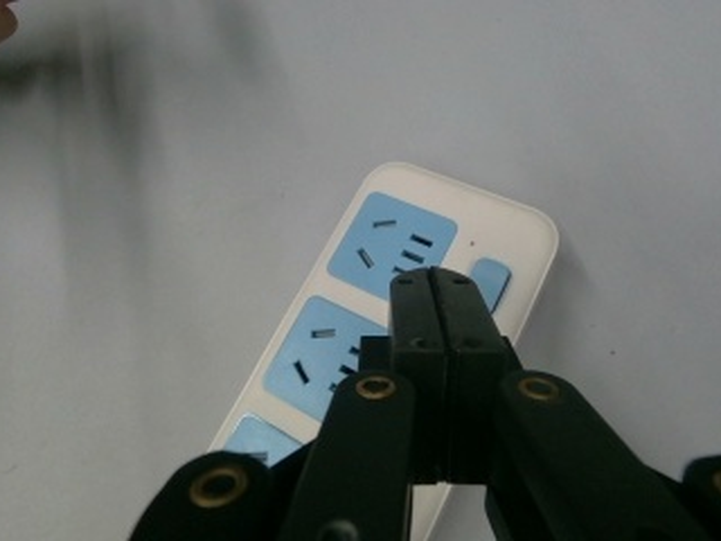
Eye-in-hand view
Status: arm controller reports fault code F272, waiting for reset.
I want the depth gap: how far behind the strip @ 514,233 is the surface at 564,111 (centimetres)? 4.5
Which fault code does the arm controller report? The arm controller reports fault code F272.
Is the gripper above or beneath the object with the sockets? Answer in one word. Above
Tell me which of the surface at 602,278 and the surface at 102,366 is more distant from the lens. surface at 102,366
The blue switch @ 492,276 or the surface at 206,204: which one is farther away from the camera? surface at 206,204
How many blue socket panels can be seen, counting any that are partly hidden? Three blue socket panels can be seen.
9.1 cm: is the surface at 668,50 farther than that from the camera? (Y/N) Y
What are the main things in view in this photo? Power strip, black gripper, pale surface
